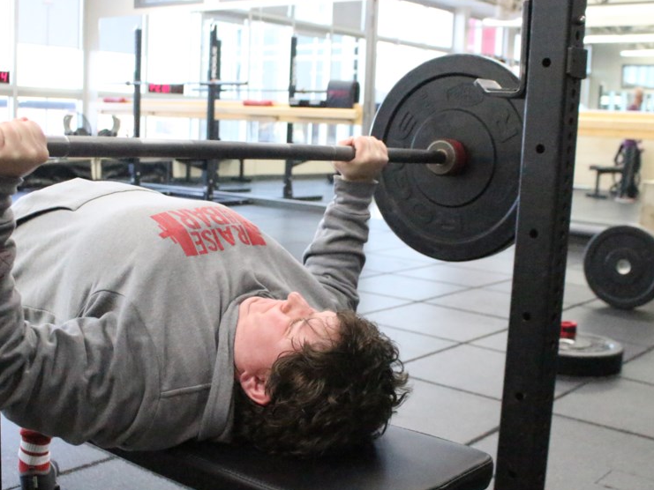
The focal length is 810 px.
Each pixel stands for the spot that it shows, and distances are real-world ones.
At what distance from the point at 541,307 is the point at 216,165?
7209 millimetres

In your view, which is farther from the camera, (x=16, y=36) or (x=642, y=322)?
(x=16, y=36)

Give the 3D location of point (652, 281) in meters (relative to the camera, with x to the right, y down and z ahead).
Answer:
(1.48, 0.17, 3.75)

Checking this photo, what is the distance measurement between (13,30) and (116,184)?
26.4 ft

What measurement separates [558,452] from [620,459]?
153 millimetres

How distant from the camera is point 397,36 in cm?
1055

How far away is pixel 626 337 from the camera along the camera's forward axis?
3.41m

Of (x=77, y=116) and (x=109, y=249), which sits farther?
(x=77, y=116)

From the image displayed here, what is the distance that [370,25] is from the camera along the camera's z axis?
6.86 metres

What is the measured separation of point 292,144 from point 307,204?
18.4 feet

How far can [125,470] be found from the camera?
1931 millimetres

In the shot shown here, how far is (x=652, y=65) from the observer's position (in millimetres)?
10567

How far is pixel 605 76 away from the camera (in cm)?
1028

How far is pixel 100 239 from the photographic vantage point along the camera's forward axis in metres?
1.28

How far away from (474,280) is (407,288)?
55cm

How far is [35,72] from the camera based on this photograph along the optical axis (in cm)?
903

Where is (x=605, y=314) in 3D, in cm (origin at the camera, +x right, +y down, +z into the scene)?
(128, 32, 380)

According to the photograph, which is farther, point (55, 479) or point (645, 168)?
point (645, 168)

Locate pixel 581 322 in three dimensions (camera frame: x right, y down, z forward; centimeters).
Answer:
(112, 34, 362)

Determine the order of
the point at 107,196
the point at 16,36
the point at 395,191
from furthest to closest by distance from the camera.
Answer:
the point at 16,36 → the point at 395,191 → the point at 107,196

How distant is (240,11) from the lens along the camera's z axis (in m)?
8.64

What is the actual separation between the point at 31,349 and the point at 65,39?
920 centimetres

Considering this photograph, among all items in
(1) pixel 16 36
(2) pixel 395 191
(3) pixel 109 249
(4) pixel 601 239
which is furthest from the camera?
(1) pixel 16 36
